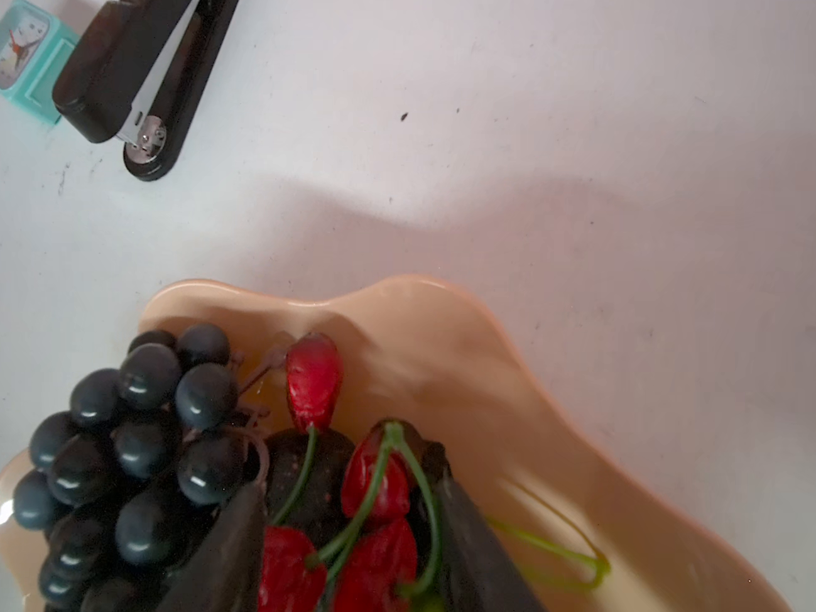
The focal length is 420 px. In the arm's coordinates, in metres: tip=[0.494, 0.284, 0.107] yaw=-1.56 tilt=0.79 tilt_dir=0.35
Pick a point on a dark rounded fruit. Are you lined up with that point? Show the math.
Dark rounded fruit: pixel (292, 463)
Going straight down, the gripper lands at: (374, 482)
Gap right in the image: about -0.029 m
Gap up in the image: about 0.002 m
Image right, in the arm's axes = (cos(yaw), sin(yaw)) = (cos(-1.56), sin(-1.56)) = (0.011, -1.000)
Image up, in the arm's axes = (-sin(yaw), cos(yaw)) = (1.000, 0.011)
Move = gap right * image right + gap up * image up = -0.029 * (0.011, -1.000) + 0.002 * (1.000, 0.011) = (0.002, 0.029) m
Target = tip + move = (0.494, 0.284) + (0.002, 0.029) = (0.496, 0.313) m
Length of the move = sqrt(0.002^2 + 0.029^2) = 0.029 m
Lined up (within 0.02 m)? 0.029 >= 0.02, so no
